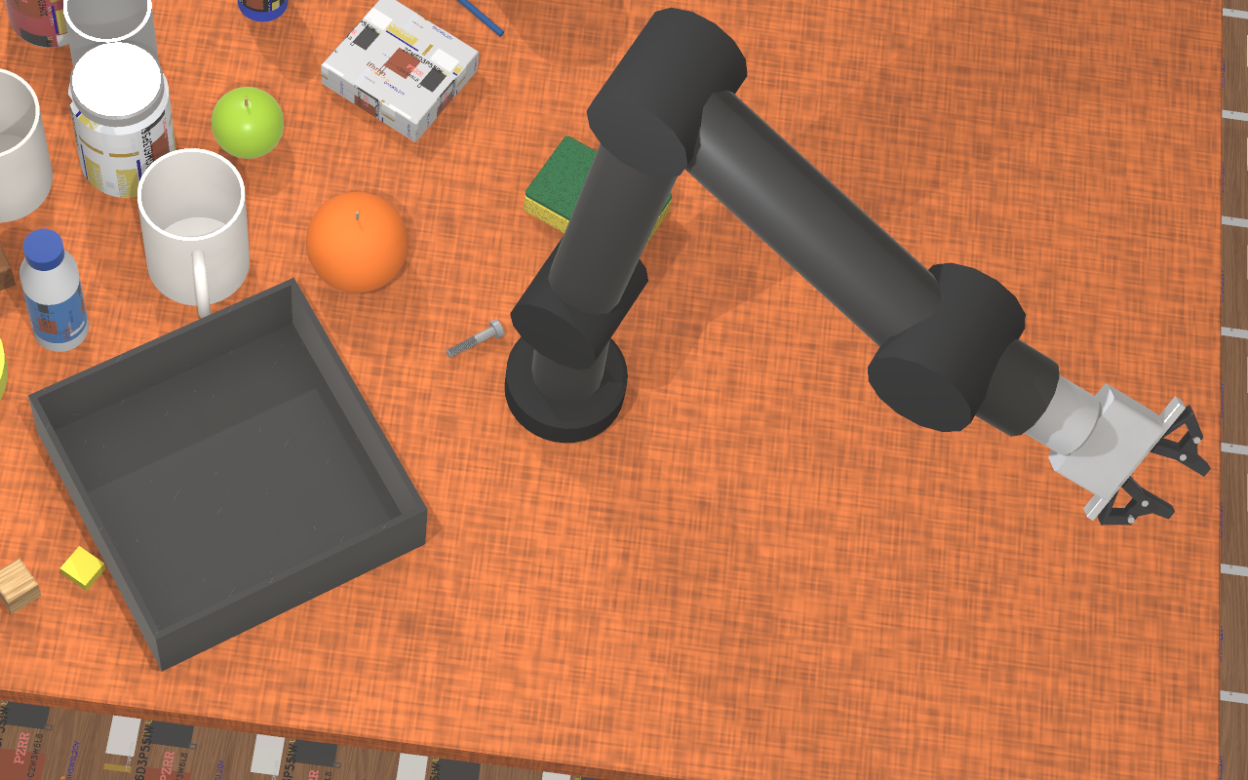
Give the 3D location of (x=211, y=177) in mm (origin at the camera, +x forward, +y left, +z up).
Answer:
(2118, 334, 171)

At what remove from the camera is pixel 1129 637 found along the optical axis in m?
2.09

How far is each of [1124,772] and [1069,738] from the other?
0.05 metres

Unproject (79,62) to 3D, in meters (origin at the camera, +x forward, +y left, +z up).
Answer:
(2.092, 0.435, 0.261)

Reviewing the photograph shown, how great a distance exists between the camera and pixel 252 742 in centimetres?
274.6

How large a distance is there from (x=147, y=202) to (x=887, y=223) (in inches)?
24.57

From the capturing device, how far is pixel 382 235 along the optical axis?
2.11 metres

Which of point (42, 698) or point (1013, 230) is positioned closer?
point (42, 698)

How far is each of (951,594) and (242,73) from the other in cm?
74.8

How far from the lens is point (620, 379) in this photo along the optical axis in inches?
83.22

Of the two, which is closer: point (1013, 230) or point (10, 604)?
point (10, 604)

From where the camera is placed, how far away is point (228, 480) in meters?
2.08

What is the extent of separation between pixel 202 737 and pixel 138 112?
2.911 feet

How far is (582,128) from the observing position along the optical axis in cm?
225.6

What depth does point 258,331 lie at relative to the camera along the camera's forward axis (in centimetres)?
212.5

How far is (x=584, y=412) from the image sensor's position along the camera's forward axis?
2098mm

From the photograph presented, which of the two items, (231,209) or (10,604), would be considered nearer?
(10,604)
